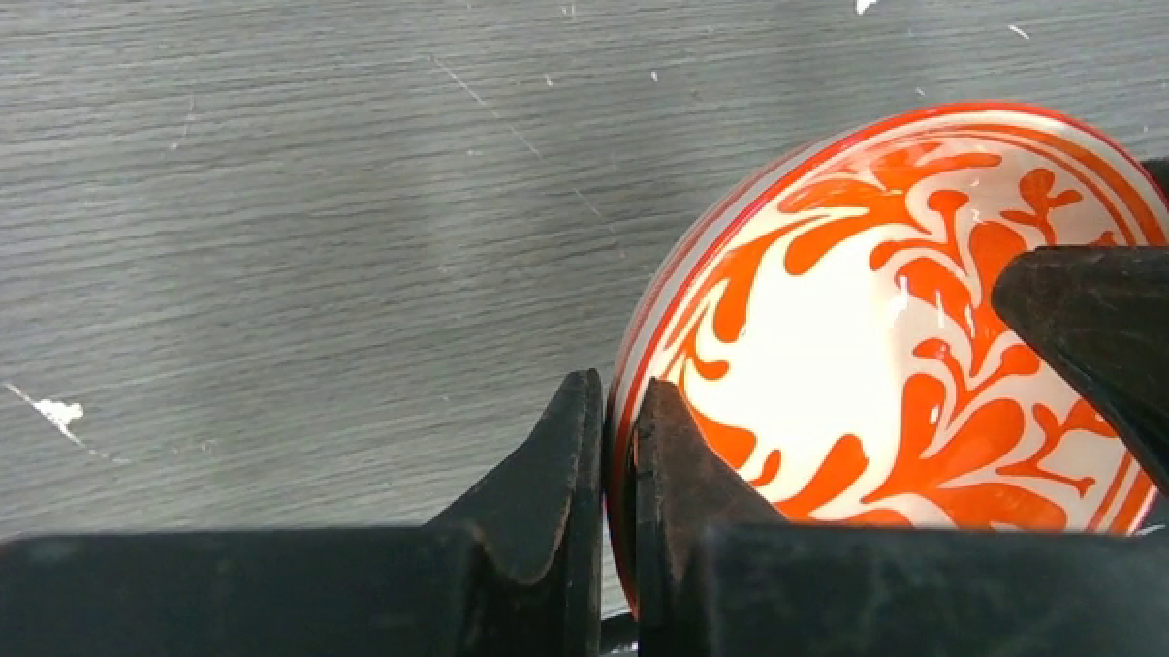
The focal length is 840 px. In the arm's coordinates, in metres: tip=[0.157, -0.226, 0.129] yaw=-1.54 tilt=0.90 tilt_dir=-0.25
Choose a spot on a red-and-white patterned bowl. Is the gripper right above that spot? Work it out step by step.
Red-and-white patterned bowl: pixel (879, 404)
Going straight down, the gripper lands at: (498, 351)
Offset right in the image ≈ 0.060 m
Offset up in the image ≈ -0.005 m
Image right, in the arm's axes = (cos(yaw), sin(yaw)) = (cos(-1.54), sin(-1.54)) = (0.031, -1.000)
Image up, in the arm's axes = (-sin(yaw), cos(yaw)) = (1.000, 0.031)
Move = offset right × image right + offset up × image up = 0.060 × (0.031, -1.000) + (-0.005) × (1.000, 0.031) = (-0.003, -0.060) m
Target = tip + move = (0.157, -0.226) + (-0.003, -0.060) = (0.154, -0.286) m
Distance to move = √((-0.003)² + (-0.060)²) = 0.060 m
Lined up (within 0.02 m)? 0.060 ≥ 0.02, so no
